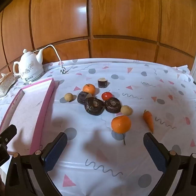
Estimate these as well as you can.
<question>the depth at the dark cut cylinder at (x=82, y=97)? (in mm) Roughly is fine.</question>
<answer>235 millimeters</answer>
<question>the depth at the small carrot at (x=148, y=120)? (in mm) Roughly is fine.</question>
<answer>191 millimeters</answer>
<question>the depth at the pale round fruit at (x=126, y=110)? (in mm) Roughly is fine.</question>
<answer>211 millimeters</answer>
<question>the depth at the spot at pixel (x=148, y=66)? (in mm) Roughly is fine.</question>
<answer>455 millimeters</answer>
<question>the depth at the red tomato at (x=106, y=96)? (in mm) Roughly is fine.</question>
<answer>254 millimeters</answer>
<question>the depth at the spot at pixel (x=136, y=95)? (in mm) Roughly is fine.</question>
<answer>283 millimeters</answer>
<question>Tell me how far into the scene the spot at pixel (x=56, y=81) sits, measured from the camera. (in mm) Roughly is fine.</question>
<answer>362 millimeters</answer>
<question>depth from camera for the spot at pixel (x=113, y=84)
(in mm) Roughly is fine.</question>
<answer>336 millimeters</answer>
